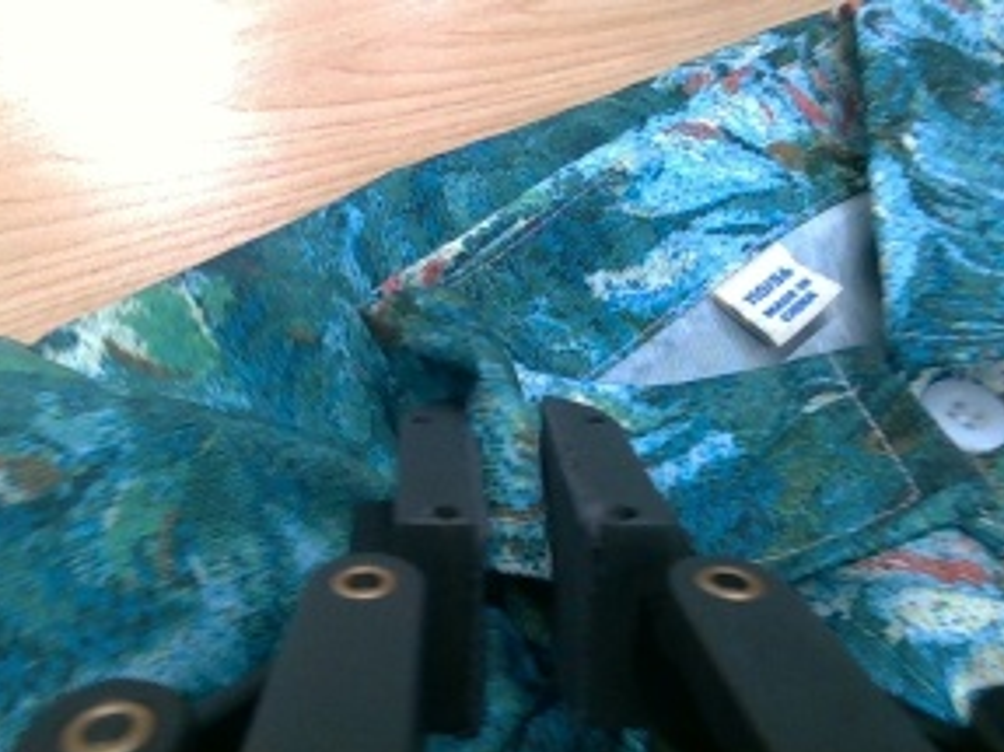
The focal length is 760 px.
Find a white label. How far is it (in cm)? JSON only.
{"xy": [778, 292], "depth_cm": 11.5}
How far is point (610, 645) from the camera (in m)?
0.08
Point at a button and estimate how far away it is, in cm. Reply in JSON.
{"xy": [946, 396], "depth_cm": 10.6}
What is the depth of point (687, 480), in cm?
9.6
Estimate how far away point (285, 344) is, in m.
0.11
